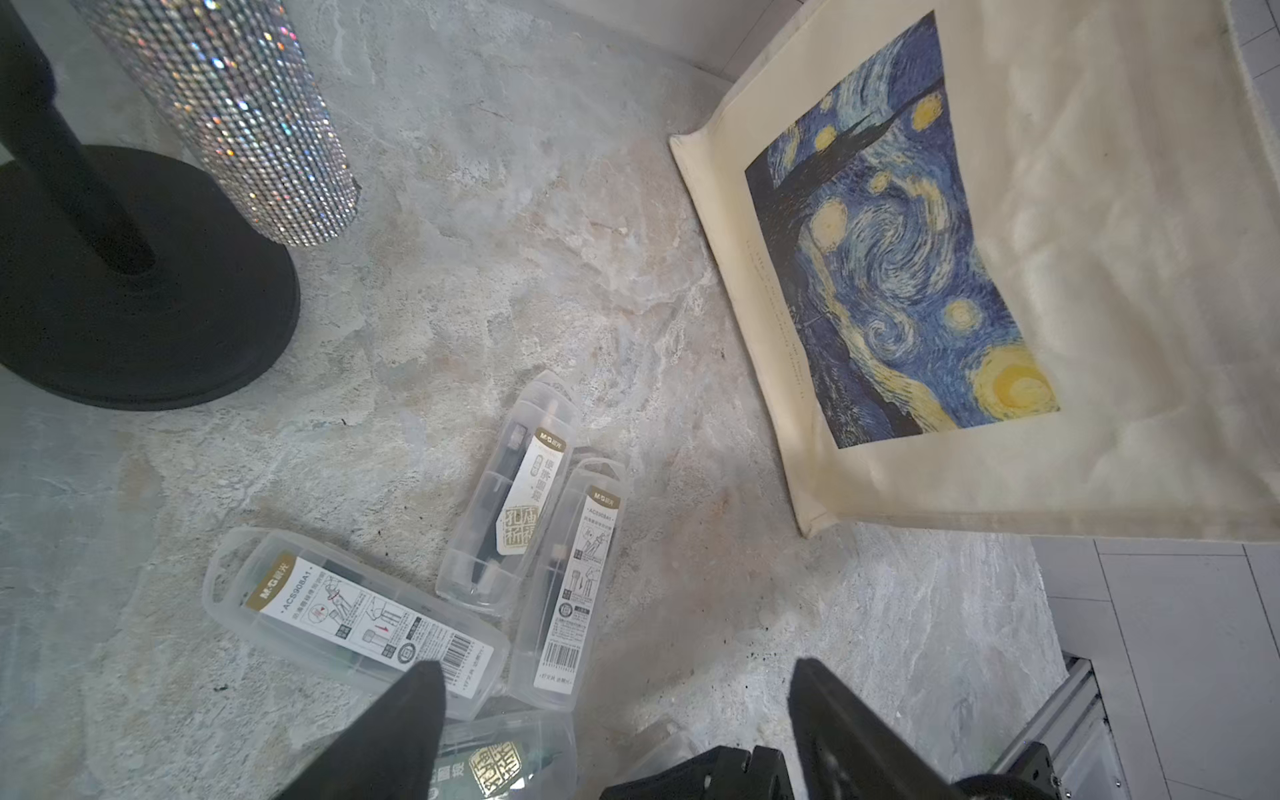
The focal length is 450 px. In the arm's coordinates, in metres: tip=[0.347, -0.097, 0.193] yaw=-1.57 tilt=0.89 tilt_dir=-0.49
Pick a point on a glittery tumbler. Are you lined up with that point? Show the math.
Glittery tumbler: at (228, 117)
Going straight down, the gripper lands at: (458, 607)
Error right in the picture ≈ -0.096 m
Error up in the picture ≈ 0.125 m
Picture right, in the arm's axes = (cos(yaw), sin(yaw)) = (cos(-1.57), sin(-1.57)) = (0.001, -1.000)
Picture up, in the arm's axes = (-sin(yaw), cos(yaw)) = (1.000, 0.001)
Move = error right · picture right + error up · picture up = -0.096 · (0.001, -1.000) + 0.125 · (1.000, 0.001) = (0.125, 0.096) m
Goal = tip + move = (0.347, -0.097) + (0.125, 0.096) = (0.472, -0.001) m
Distance to move = √(0.125² + 0.096²) = 0.158 m
Lined up (within 0.02 m)? 0.158 ≥ 0.02, so no
